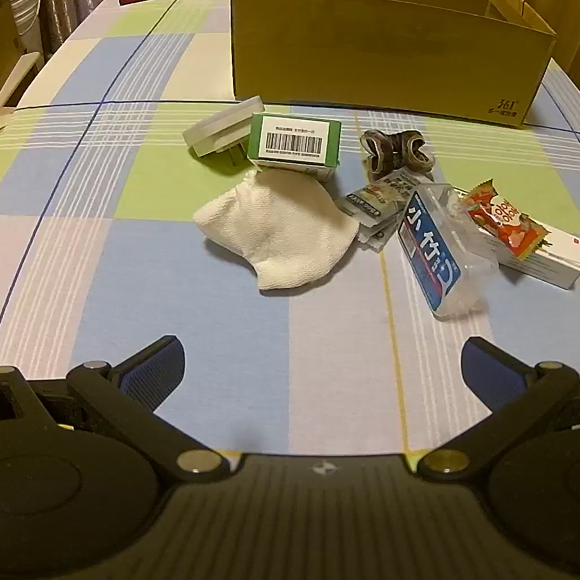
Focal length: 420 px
Q1. To slide the red candy wrapper at <490, 211> to the nearest side edge of the photo, which way should it move, left or right?
A1. right

Q2. Which would leave less of the scene visible when the robot holds it up to its camera, the white cloth at <279, 219> or the cardboard box at <351, 27>?
A2. the cardboard box

Q3. In the sentence 'the white cloth at <279, 219> is ___ than the cardboard box at <351, 27>', which word makes the sentence true, bigger or smaller?
A3. smaller

